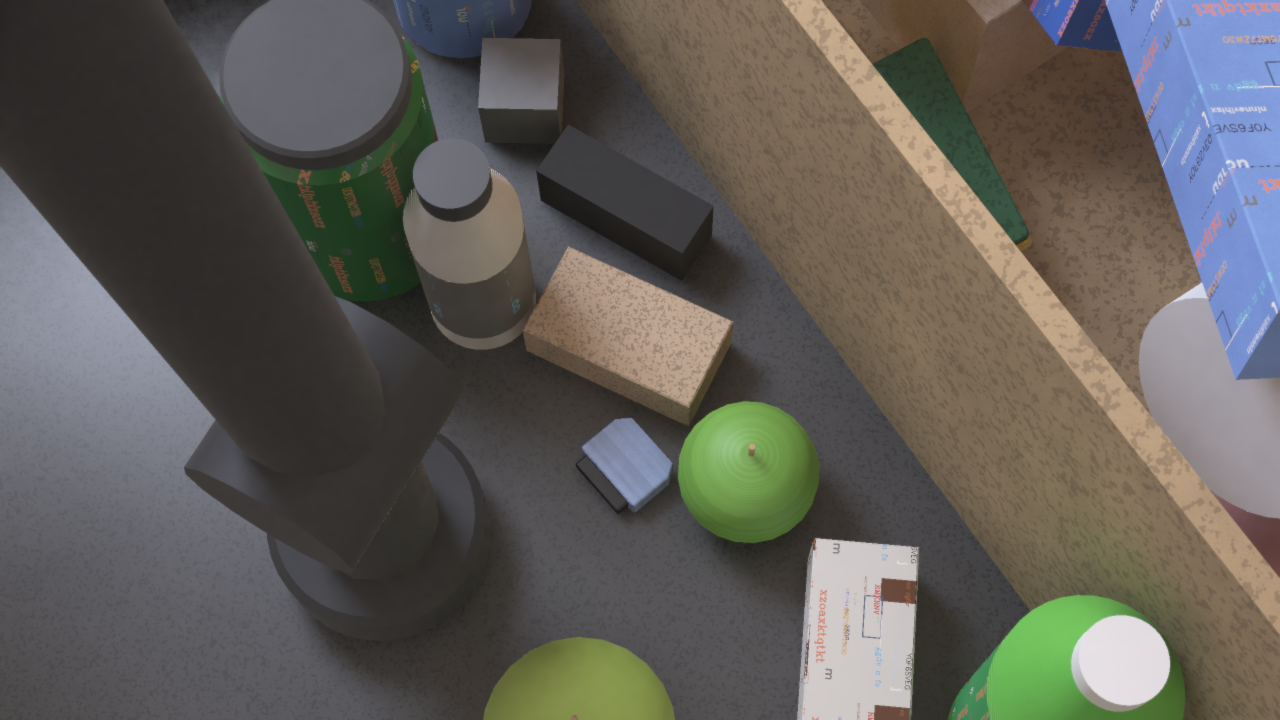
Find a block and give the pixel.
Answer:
[521,90]

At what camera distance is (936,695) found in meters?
0.823

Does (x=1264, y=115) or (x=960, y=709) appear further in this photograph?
(x=960, y=709)

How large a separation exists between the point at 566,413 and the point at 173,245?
38.6cm

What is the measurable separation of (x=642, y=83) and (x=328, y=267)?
17.7cm

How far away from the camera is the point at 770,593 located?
83.8 cm

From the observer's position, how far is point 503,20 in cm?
90.2

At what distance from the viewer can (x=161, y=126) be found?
454mm

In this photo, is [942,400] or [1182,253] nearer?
[942,400]

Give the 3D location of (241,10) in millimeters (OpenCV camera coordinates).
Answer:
(-192, -169, 935)

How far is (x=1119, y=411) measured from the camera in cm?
63.3

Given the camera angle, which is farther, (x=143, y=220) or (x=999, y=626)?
(x=999, y=626)

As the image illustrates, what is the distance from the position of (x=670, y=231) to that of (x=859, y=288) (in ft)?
0.343

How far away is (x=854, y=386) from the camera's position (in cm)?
86.9

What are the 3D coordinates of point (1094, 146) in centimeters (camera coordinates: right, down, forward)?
(21.1, -9.9, 90.2)

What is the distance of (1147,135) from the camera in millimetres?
904

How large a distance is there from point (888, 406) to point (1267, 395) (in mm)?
210

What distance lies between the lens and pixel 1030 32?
34.11 inches
